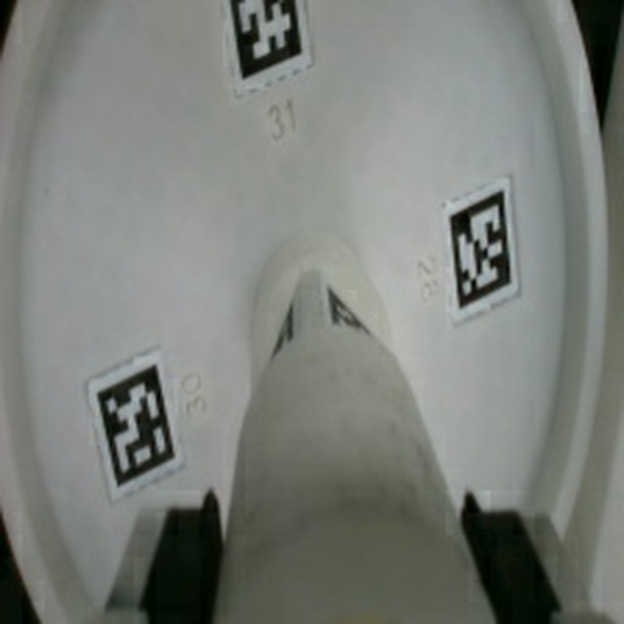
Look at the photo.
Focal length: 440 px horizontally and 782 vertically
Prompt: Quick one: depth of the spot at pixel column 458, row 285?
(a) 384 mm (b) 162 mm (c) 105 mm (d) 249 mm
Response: (b) 162 mm

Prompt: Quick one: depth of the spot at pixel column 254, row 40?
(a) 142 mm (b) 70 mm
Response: (a) 142 mm

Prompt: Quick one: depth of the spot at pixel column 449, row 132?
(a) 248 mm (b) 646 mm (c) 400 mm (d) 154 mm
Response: (d) 154 mm

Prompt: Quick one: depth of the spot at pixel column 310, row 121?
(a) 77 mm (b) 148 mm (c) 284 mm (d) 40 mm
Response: (b) 148 mm

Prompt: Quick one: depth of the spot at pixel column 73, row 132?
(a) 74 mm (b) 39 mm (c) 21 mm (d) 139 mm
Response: (d) 139 mm

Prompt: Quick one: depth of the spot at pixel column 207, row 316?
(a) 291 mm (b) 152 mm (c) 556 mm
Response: (b) 152 mm

